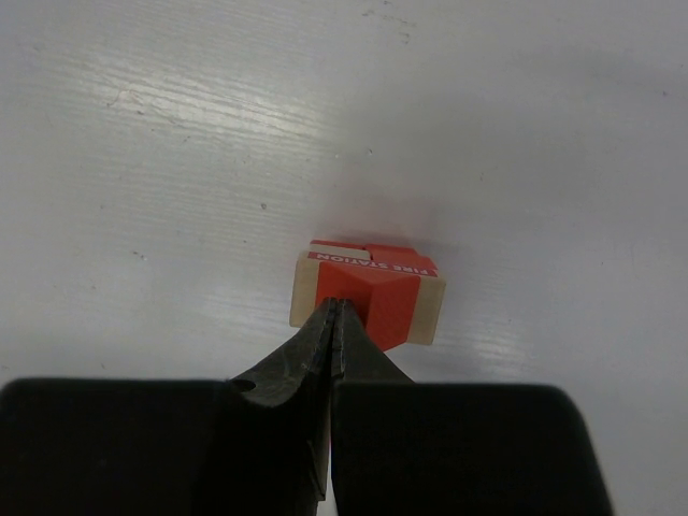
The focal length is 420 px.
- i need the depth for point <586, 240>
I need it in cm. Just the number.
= 23.9
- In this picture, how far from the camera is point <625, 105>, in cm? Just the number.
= 22.0
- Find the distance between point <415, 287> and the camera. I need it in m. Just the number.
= 0.159
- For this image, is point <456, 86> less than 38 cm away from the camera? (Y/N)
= Y
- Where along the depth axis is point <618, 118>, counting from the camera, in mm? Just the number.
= 222
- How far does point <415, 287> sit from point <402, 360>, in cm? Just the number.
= 11.1
